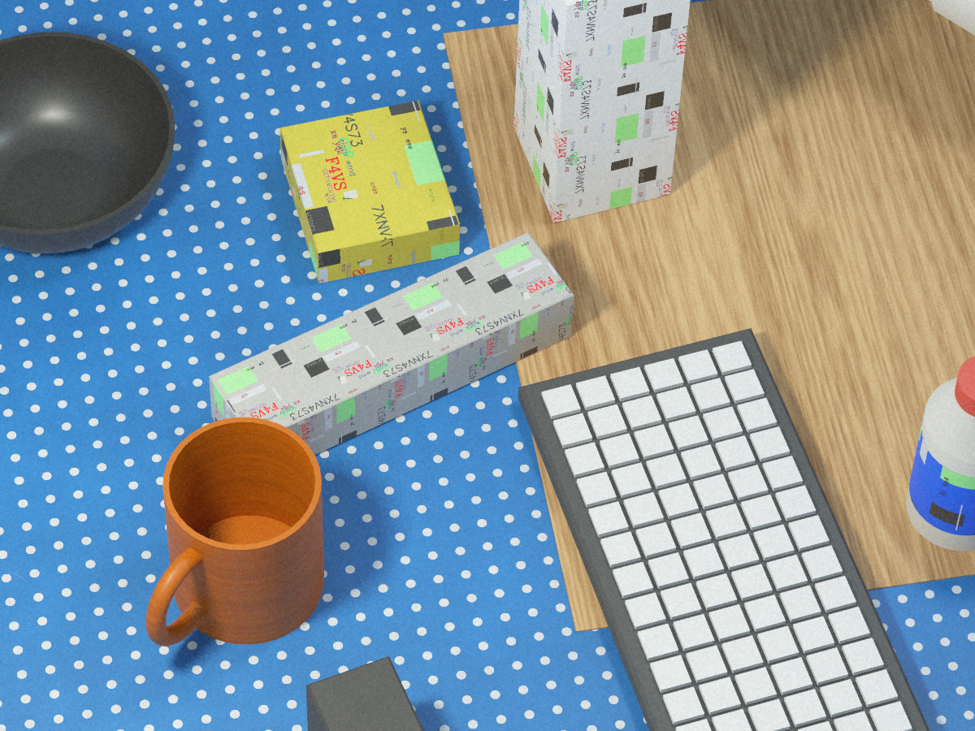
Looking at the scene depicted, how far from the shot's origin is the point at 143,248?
198.6 cm

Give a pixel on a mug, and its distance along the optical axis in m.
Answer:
[240, 505], 1.877 m

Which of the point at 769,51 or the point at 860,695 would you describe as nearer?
the point at 860,695

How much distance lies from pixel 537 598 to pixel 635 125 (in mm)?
266

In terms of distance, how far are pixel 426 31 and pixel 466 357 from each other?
0.246 metres

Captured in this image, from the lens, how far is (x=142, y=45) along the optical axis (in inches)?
81.39

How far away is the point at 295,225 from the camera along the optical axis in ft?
6.552

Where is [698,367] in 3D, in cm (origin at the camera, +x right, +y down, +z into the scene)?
(11.1, 0.1, 192.7)

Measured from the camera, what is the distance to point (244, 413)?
6.161 feet

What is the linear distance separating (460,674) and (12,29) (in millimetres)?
487

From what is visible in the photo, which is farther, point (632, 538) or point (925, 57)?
point (925, 57)

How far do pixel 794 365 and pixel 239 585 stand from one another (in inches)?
13.38

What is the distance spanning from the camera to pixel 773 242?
78.59 inches

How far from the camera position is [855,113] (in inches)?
80.66

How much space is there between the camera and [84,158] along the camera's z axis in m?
2.015

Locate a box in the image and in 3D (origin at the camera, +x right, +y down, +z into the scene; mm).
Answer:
[403,348], at (-44, -9, 1903)

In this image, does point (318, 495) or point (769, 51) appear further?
point (769, 51)

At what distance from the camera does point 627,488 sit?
188.3 cm

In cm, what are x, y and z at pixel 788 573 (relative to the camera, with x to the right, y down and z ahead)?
(15.2, 10.5, 185.6)
